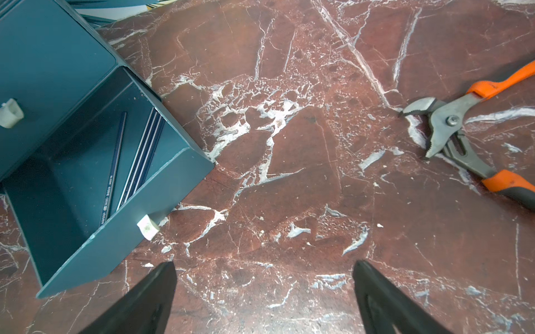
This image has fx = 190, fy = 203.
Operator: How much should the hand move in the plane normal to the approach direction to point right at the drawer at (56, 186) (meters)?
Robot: left 0.290 / down 0.055
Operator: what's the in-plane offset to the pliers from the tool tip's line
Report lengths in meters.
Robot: right 0.193 / up 0.043
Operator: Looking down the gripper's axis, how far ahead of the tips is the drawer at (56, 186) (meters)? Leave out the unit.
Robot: 0.157
